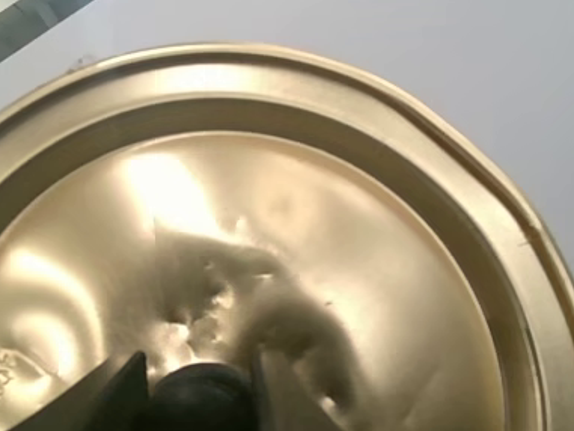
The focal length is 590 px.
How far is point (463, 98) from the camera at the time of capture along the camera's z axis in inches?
15.18

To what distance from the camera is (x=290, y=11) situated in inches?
15.65

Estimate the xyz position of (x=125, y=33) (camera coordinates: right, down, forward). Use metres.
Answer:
(-0.109, -0.123, 0.395)

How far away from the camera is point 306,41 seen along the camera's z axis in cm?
39.5

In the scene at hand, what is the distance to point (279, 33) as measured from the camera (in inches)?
15.57

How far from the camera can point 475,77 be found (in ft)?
1.270

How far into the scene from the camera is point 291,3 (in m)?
0.399

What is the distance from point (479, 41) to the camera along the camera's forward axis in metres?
0.392

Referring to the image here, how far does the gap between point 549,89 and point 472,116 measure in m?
0.052

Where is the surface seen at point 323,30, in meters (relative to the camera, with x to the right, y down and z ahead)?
(0.024, -0.123, 0.394)

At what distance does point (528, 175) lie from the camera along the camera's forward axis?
378mm

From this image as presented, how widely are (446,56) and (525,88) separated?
5.4cm
